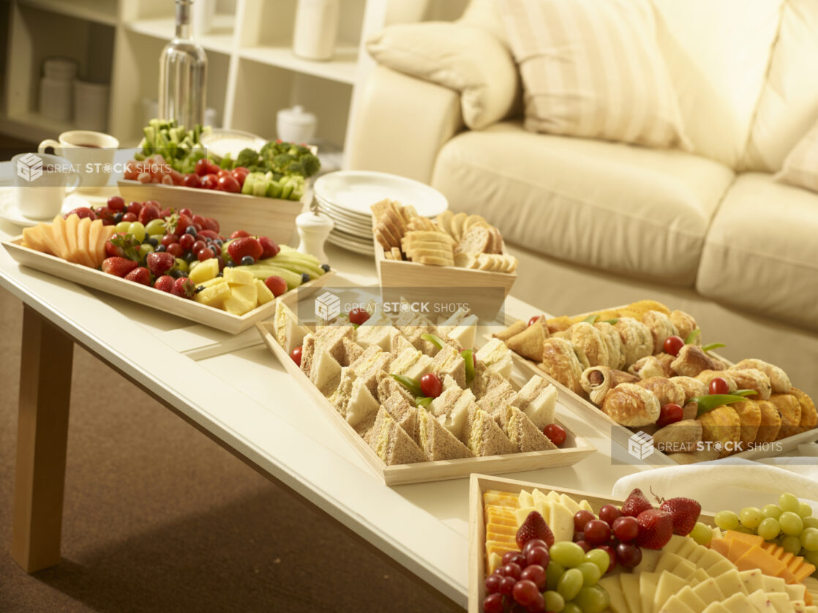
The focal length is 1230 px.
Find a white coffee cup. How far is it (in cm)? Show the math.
Pixel: (85, 153)
Edge pixels: (49, 138), (112, 167)
Size in pixels = sqrt((112 - 49)**2 + (167 - 138)**2) = 69 px
Physical size ~ 10.4 cm
Distance from the camera = focal length * physical size / size in pixels = 1230 * 10.4 / 69 = 185.4 cm
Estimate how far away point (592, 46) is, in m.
2.521
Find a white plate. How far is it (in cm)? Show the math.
Pixel: (374, 192)
Edge pixels: (314, 185), (446, 201)
Size in pixels = sqrt((446 - 314)**2 + (201 - 185)**2) = 133 px
Physical size ~ 21.2 cm
Distance from the camera = focal length * physical size / size in pixels = 1230 * 21.2 / 133 = 196.1 cm
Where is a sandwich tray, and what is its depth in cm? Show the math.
Pixel: (428, 468)
Edge pixels: (261, 336), (587, 456)
Size in pixels = sqrt((587 - 261)**2 + (456 - 336)**2) = 347 px
Physical size ~ 38.5 cm
Distance from the camera = focal length * physical size / size in pixels = 1230 * 38.5 / 347 = 136.5 cm
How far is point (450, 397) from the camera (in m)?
1.390
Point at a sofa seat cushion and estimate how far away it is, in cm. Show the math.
Pixel: (587, 199)
Edge pixels: (434, 167), (707, 225)
Size in pixels = sqrt((707 - 434)**2 + (225 - 167)**2) = 279 px
Physical size ~ 53.8 cm
Distance from the camera = focal length * physical size / size in pixels = 1230 * 53.8 / 279 = 237.2 cm
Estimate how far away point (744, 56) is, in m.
2.694
